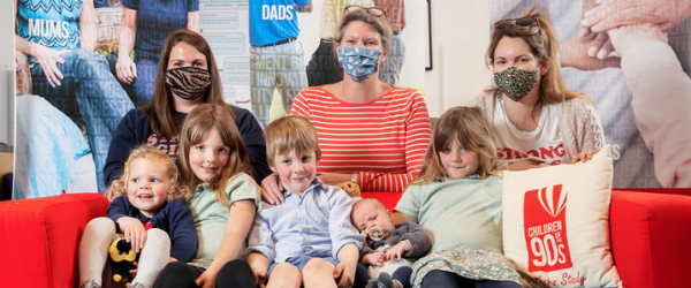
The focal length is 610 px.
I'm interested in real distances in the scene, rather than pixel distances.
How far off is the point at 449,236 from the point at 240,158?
2.58ft

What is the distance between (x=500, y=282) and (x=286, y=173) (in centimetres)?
77

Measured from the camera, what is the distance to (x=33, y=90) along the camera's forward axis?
11.9 ft

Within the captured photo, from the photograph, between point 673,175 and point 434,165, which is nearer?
point 434,165

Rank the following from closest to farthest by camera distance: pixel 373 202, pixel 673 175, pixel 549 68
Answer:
pixel 373 202 < pixel 549 68 < pixel 673 175

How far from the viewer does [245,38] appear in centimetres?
358

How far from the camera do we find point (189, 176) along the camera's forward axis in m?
2.19

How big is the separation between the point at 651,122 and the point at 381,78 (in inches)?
62.1

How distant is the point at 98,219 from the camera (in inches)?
76.7

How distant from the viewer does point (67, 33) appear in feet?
11.9

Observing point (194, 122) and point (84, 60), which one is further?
point (84, 60)

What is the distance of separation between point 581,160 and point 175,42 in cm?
164

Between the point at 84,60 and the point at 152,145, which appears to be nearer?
the point at 152,145

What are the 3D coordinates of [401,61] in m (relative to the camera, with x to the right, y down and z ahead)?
(0.32, -0.47, 3.51)

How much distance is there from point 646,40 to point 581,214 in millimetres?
2122

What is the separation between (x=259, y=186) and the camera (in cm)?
228

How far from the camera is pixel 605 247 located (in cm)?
185

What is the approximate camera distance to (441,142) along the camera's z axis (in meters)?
2.21

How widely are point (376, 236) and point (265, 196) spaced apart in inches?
15.9

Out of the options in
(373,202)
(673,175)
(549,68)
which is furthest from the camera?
(673,175)

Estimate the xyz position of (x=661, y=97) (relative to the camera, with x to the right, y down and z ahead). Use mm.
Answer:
(1825, -269, 3547)

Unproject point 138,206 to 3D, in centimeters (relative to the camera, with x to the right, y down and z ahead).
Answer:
(-70, 21, 208)

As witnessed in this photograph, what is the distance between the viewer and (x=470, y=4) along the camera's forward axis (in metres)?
3.62
